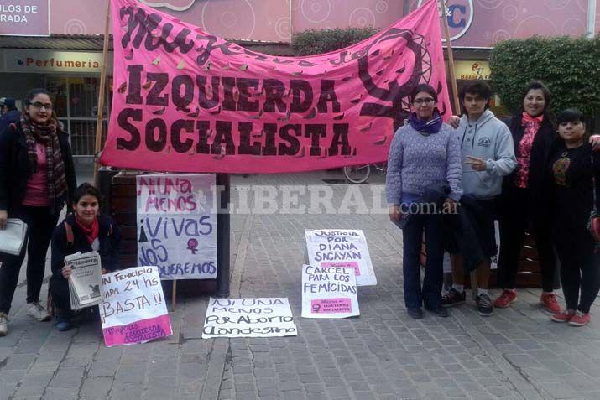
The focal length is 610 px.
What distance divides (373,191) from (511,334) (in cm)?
894

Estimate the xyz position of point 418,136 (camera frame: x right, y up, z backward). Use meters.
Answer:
(0.96, 0.52, -4.95)

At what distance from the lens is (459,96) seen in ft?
18.0

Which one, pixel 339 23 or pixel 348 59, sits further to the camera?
pixel 339 23

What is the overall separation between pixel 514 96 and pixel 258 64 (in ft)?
37.7

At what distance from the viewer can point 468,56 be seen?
16.8 metres

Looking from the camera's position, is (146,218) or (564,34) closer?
(146,218)

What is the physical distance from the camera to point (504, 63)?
15.2 m

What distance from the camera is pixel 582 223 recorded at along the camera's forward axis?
483cm

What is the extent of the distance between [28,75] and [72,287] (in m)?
14.6

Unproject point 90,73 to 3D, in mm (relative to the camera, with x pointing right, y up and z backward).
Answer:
(-5808, 3508, -16953)

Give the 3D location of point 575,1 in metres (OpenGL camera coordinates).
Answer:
(7.36, 5.32, -16.38)

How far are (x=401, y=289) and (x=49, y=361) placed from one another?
10.7ft

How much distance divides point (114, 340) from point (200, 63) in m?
2.35

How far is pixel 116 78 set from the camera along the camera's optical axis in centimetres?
507

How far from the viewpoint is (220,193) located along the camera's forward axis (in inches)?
213

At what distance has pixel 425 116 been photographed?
496cm

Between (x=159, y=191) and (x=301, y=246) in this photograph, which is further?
(x=301, y=246)

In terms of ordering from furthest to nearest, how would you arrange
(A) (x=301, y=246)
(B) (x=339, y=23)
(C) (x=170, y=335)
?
(B) (x=339, y=23) > (A) (x=301, y=246) > (C) (x=170, y=335)

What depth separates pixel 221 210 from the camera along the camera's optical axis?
17.8 ft

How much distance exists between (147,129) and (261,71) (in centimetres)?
109

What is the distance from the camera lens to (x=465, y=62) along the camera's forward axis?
1698cm

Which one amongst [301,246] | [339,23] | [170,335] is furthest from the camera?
[339,23]
